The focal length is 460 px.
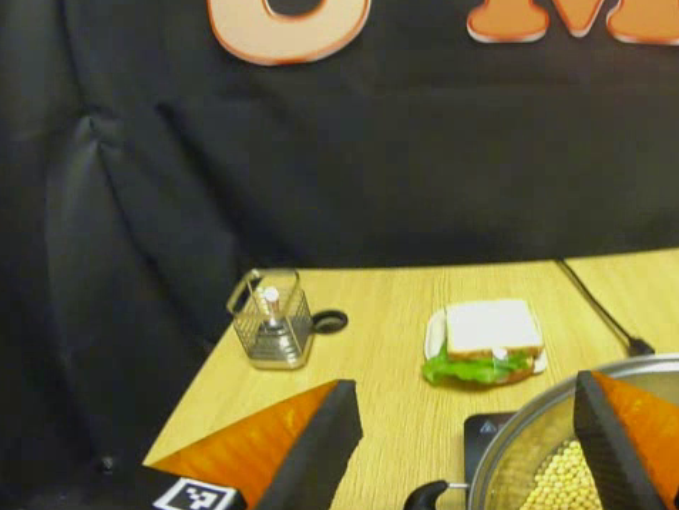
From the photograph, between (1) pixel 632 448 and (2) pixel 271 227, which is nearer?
(1) pixel 632 448

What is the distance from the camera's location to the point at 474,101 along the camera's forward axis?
0.532 m

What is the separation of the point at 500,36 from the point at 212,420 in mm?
589

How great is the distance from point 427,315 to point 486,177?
229 millimetres

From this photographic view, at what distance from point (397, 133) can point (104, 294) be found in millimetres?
586

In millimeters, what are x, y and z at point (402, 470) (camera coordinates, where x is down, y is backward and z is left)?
(206, -341, -39)

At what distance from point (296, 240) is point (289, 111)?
9.31 inches

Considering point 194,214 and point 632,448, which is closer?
point 632,448

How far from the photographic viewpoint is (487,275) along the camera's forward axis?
60.7cm

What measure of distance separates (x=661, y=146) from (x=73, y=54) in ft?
3.088

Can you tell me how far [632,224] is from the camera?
22.42 inches

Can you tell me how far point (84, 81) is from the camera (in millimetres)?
640

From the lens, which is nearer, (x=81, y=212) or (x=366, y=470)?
(x=366, y=470)

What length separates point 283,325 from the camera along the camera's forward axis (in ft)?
1.581

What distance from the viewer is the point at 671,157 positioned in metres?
0.493

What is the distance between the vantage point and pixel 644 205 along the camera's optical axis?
547mm

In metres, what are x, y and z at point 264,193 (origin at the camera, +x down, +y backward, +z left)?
(-0.107, -0.712, 0.122)

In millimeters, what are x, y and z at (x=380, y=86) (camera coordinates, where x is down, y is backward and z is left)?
(-249, -557, -48)

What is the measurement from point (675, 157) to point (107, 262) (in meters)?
0.925

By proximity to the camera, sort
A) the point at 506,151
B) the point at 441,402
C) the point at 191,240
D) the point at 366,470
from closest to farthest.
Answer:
the point at 366,470
the point at 441,402
the point at 506,151
the point at 191,240

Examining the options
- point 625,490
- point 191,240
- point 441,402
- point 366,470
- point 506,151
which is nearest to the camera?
point 625,490

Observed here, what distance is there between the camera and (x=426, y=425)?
385 mm

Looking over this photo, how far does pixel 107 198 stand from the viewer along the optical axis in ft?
2.394
